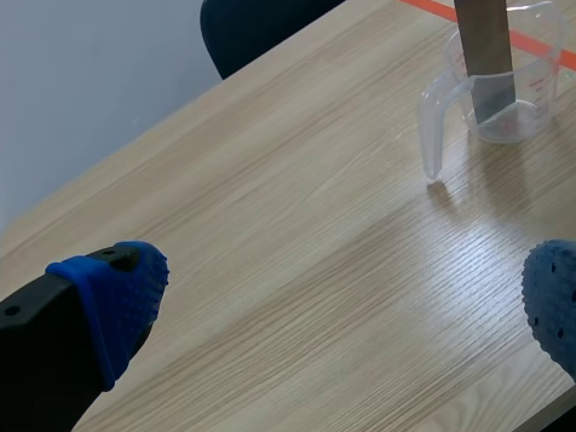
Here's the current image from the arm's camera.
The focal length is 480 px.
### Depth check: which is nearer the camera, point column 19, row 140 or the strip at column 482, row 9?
The strip at column 482, row 9

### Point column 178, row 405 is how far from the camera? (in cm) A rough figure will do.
38 centimeters

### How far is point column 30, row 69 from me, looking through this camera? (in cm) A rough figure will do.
76 centimeters

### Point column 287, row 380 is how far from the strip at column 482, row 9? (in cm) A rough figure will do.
31 centimeters

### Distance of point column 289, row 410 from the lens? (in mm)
337 millimeters

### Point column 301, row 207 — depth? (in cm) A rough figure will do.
47 centimeters

